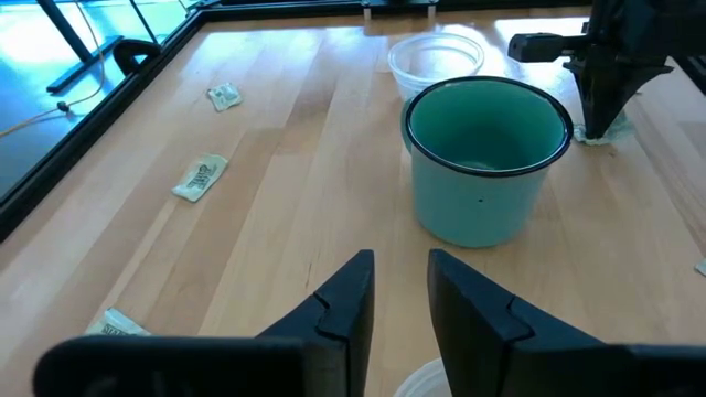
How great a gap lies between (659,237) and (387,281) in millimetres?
227

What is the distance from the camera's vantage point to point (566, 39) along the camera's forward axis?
330 mm

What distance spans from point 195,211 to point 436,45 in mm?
392

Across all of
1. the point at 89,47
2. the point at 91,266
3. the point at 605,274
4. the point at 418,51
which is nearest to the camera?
the point at 605,274

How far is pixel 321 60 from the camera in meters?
0.542

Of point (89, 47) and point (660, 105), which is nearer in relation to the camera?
point (660, 105)

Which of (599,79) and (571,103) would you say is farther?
(571,103)

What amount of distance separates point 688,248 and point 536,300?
137mm

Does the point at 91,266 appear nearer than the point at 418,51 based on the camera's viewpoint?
Yes

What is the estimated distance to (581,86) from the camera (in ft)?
1.134

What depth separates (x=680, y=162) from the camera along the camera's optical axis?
341 mm

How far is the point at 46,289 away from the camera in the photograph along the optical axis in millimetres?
308

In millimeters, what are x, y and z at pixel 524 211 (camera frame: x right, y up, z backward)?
(127, -6, -269)

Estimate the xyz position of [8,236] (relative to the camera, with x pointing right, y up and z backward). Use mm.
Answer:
(-349, -34, -355)

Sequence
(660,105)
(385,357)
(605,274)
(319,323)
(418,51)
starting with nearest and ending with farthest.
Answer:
1. (319,323)
2. (385,357)
3. (605,274)
4. (660,105)
5. (418,51)

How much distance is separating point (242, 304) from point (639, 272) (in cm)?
31.1

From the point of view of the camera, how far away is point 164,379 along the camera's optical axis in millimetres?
36

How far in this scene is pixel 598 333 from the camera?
0.807 ft

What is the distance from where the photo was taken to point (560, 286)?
0.272 metres

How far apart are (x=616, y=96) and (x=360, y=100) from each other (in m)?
0.274

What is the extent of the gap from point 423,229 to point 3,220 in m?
0.416

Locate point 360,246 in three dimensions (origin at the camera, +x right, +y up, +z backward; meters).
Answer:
(0.003, -0.038, -0.312)

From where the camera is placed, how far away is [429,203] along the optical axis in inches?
11.01
